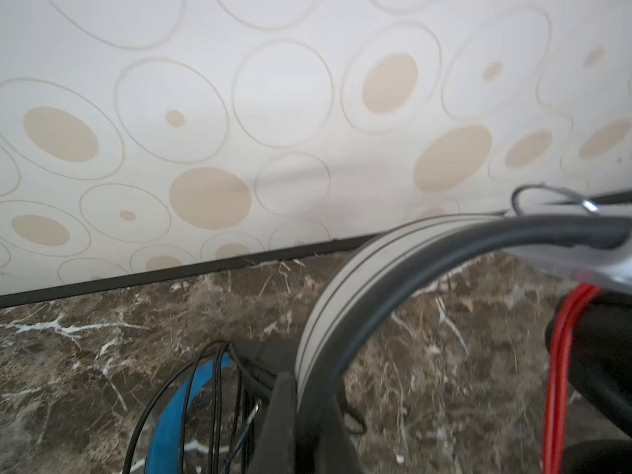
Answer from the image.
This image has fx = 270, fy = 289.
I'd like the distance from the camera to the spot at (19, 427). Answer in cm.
28.7
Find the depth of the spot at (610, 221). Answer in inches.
2.8
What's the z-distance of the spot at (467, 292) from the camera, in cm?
37.2
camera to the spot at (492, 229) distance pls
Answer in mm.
66
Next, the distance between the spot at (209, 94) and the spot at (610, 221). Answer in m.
0.281
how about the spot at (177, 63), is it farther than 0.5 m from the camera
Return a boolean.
false
